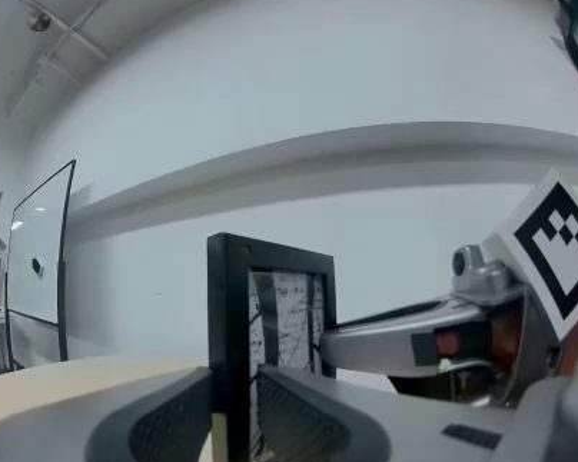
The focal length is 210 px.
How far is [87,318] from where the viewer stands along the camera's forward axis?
90.5 centimetres

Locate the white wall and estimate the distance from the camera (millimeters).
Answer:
(374, 85), 704 millimeters

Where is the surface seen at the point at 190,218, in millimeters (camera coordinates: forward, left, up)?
(893, 428, 67)

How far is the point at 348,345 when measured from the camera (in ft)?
0.410

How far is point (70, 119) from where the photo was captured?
1.186m

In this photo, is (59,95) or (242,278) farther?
(59,95)

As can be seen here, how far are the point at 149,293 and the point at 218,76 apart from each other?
1.074 metres

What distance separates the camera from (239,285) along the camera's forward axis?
0.103 meters

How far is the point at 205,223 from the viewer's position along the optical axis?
0.871 m

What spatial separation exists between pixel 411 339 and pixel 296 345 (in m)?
0.067

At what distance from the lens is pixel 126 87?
1030 mm

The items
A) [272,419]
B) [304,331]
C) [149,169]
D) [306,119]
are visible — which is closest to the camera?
[272,419]

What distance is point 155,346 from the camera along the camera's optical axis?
79.2 cm

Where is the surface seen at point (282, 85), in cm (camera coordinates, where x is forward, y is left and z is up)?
(77.0, 0.0, 55.3)

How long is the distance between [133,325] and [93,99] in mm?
1734

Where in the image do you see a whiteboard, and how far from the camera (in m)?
(46, 263), 0.671 m

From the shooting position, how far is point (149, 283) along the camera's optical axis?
2.843 ft

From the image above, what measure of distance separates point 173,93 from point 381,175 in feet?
3.264

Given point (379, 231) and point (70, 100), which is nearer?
point (379, 231)
